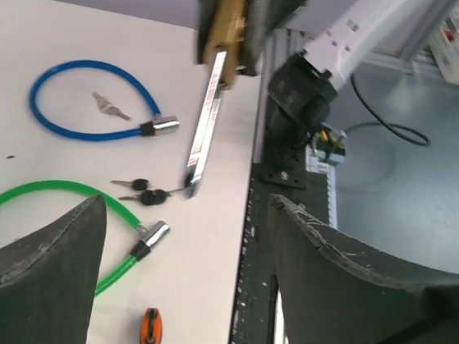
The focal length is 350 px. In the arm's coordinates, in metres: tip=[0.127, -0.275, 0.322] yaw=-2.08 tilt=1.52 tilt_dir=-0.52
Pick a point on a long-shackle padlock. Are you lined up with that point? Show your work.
Long-shackle padlock: pixel (223, 30)
Where the gripper would land, going straight down: (163, 335)
Error right in the picture ≈ 0.009 m
Error up in the picture ≈ 0.038 m
Picture right, in the arm's axes = (cos(yaw), sin(yaw)) = (cos(-2.08), sin(-2.08)) = (-0.487, -0.873)
Picture up, in the arm's axes = (-sin(yaw), cos(yaw)) = (0.873, -0.487)
Move = error right × picture right + error up × picture up = 0.009 × (-0.487, -0.873) + 0.038 × (0.873, -0.487) = (0.029, -0.026) m
Target = tip + move = (0.127, -0.275) + (0.029, -0.026) = (0.156, -0.301) m
Length of the move = √(0.029² + (-0.026)²) = 0.039 m
Lined up (within 0.02 m)? 0.039 ≥ 0.02, so no
